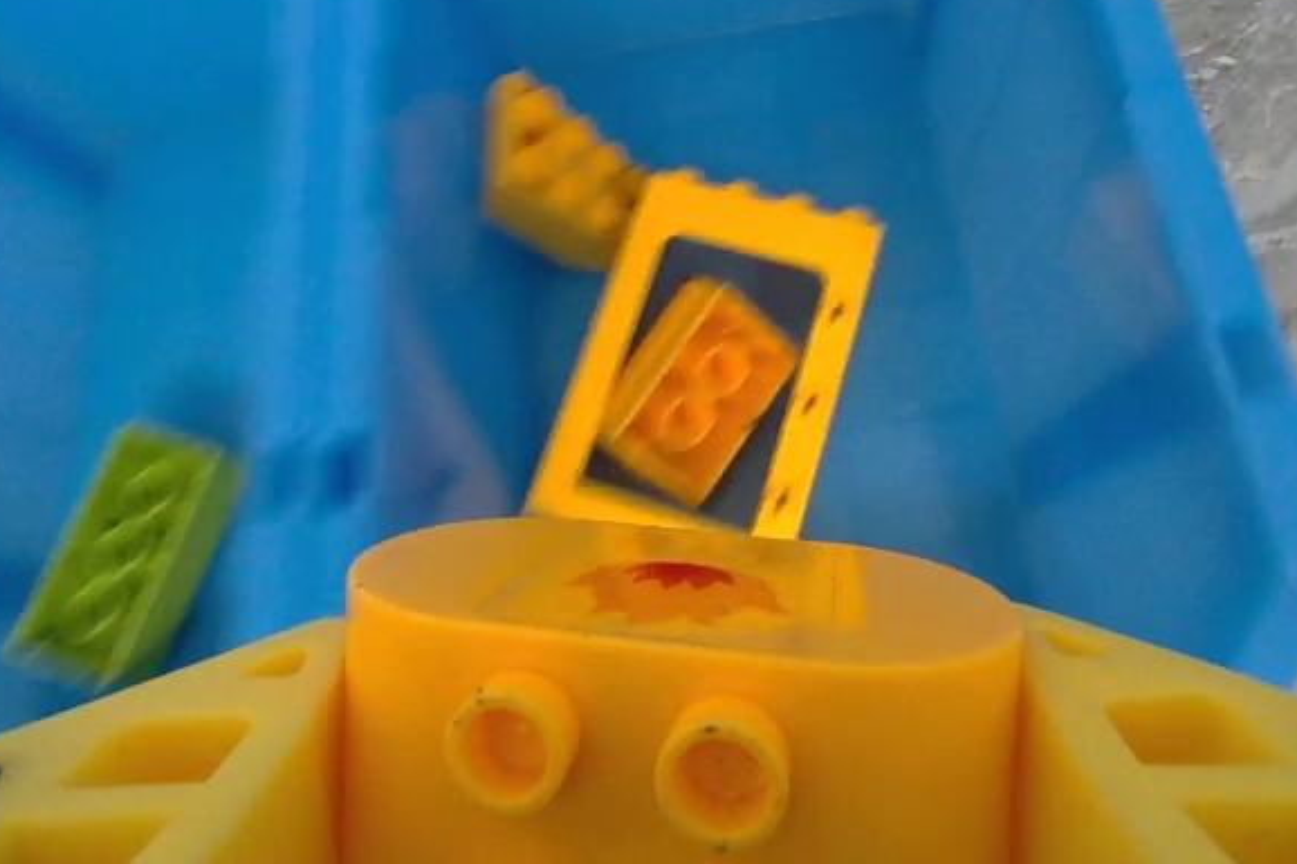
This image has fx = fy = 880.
Do you know how wide the single lime green studded brick at (131,546) is (inches)? Answer in a sentence.
=> A gripper closing on the single lime green studded brick at (131,546) needs an opening of about 1.5 inches.
Estimate the physical length of the single lime green studded brick at (131,546) from the picture. I need it in inches. Answer in a sentence.
=> The real-world length of the single lime green studded brick at (131,546) comes to approximately 2.8 inches.
Please report the distance between the lens and the small orange brick at (705,389). I need it in inches. Answer in a sentence.
=> The small orange brick at (705,389) lies at roughly 8.5 inches from the camera.
